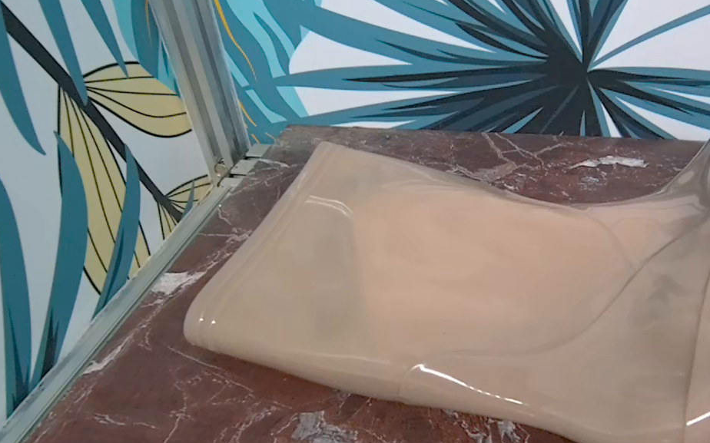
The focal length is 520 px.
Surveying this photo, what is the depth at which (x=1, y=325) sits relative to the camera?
33.0cm

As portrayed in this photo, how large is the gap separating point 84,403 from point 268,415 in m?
0.098

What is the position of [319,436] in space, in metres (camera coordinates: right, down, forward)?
(-0.015, 0.094, 0.233)

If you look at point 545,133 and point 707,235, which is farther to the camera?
point 545,133

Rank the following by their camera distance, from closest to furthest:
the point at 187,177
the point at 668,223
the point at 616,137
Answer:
the point at 668,223 < the point at 616,137 < the point at 187,177

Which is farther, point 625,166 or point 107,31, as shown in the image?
point 107,31

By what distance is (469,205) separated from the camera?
0.921 feet

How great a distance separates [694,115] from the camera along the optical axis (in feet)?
1.244

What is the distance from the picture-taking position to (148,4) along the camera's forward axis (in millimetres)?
444

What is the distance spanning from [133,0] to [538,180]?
0.329m

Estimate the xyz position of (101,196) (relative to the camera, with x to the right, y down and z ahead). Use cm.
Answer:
(-17.9, -1.4, 40.1)

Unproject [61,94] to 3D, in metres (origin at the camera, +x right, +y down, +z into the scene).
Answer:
(-0.187, -0.074, 0.371)

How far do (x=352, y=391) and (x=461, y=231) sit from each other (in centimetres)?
9.6

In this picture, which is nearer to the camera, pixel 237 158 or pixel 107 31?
pixel 107 31

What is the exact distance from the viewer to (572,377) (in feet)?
0.658

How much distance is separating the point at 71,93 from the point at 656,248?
371mm

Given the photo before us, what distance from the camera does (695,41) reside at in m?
0.358

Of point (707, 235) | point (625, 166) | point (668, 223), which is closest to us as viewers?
point (707, 235)

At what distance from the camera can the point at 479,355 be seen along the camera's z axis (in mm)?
219

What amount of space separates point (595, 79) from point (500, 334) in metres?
0.254

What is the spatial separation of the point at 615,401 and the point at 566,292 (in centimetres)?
5.7

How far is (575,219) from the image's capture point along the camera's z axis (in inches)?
10.40

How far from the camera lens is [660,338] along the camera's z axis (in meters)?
0.191
